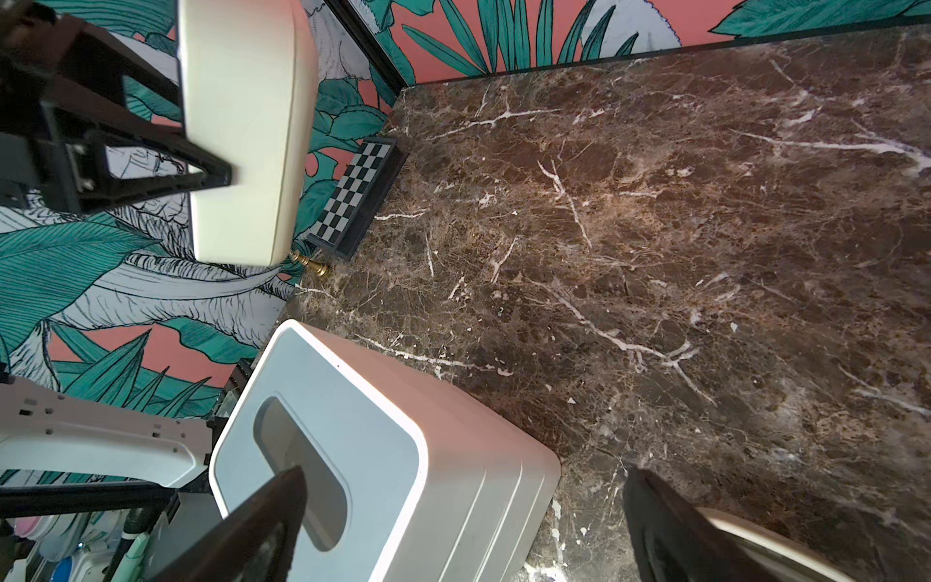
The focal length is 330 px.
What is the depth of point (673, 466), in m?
0.291
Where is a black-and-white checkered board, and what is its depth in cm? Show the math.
Position in the image: (341, 207)
Endpoints: (322, 239), (379, 143)
Size in pixels = √((379 - 322)² + (239 - 143)²) = 112 px
Real size ≈ 22.3 cm
Distance from the camera = focal length × real size / size in pixels = 330 × 22.3 / 112 = 65.7 cm
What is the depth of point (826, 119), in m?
0.324
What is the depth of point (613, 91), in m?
0.466
